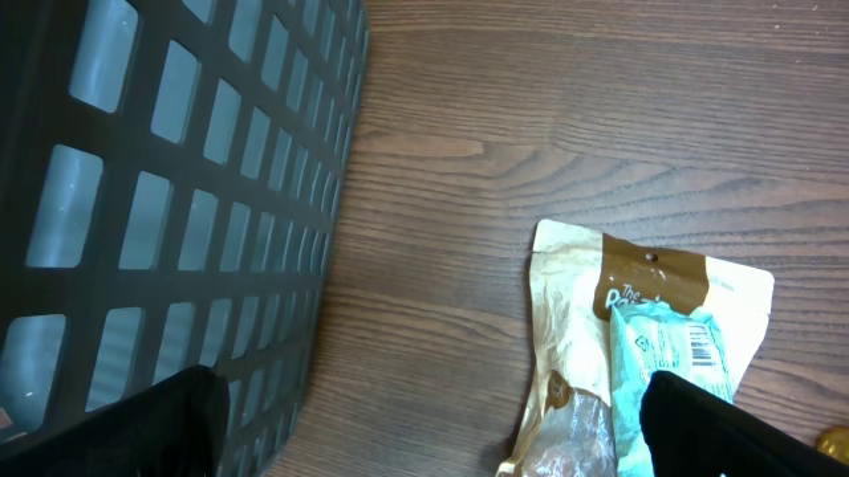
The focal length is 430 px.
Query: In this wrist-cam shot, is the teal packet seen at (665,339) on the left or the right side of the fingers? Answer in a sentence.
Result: The teal packet seen at (665,339) lies to the gripper's right.
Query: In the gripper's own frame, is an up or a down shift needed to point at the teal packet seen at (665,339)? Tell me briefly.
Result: It's down.
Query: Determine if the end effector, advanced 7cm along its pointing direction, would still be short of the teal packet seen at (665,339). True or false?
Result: True
